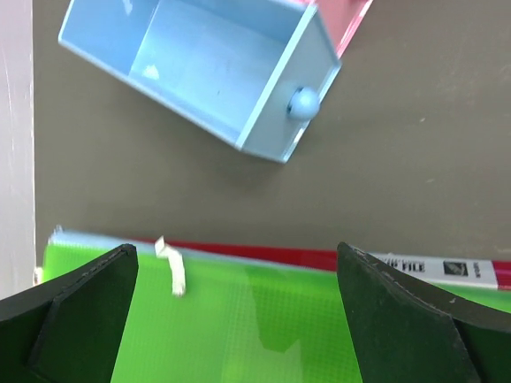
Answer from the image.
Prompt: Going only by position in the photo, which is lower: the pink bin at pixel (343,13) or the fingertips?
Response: The fingertips

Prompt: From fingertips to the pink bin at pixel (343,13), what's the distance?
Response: Roughly 6 inches

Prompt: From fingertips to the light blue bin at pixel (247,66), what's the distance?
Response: Roughly 6 inches

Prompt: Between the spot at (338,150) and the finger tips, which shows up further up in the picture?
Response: The spot at (338,150)

